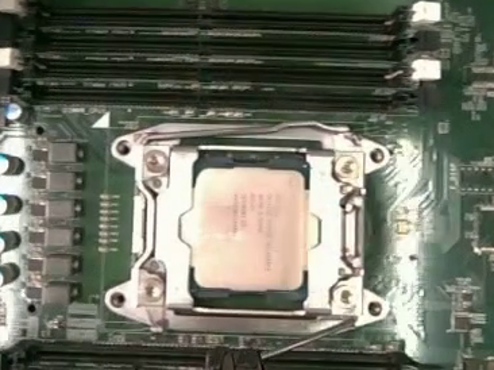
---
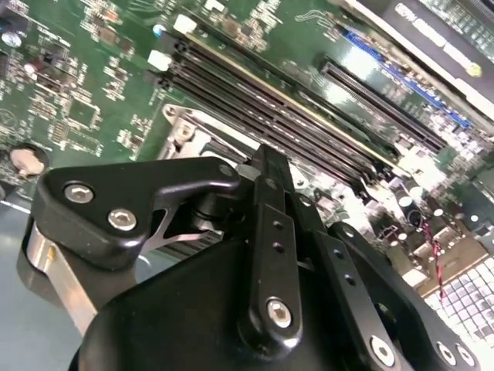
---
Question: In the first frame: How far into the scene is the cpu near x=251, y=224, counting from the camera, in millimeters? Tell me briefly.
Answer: Maybe 192 mm.

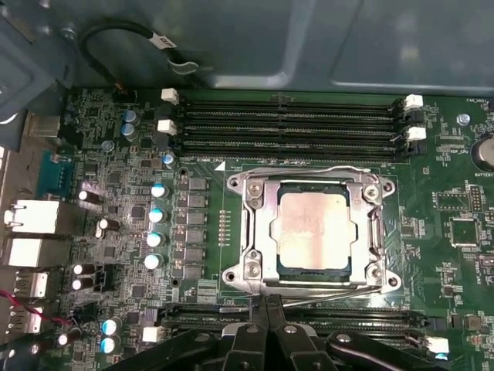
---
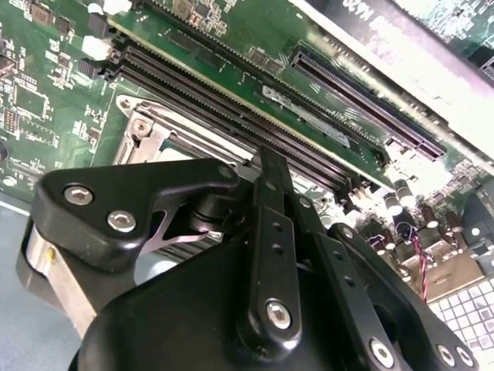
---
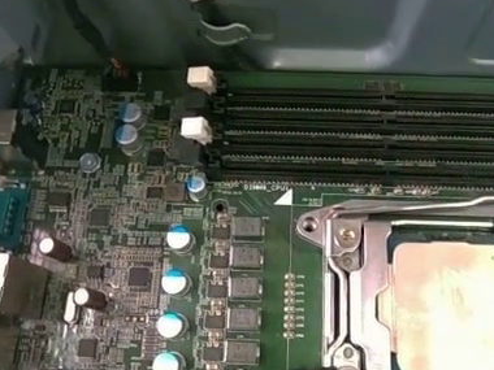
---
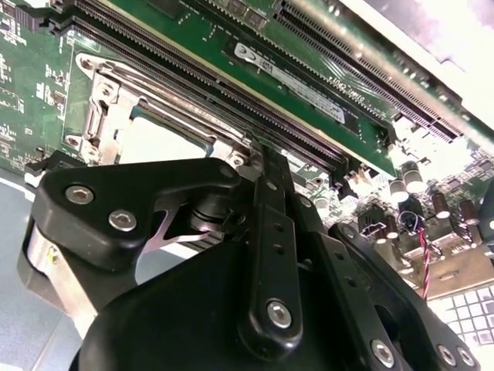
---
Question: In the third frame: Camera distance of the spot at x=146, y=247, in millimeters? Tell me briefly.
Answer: The spot at x=146, y=247 sits about 181 mm away.

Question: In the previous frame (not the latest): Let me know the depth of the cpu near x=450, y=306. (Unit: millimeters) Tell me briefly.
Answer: The depth is 162 mm.

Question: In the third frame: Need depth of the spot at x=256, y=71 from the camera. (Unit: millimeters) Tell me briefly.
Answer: Estimated at 191 mm.

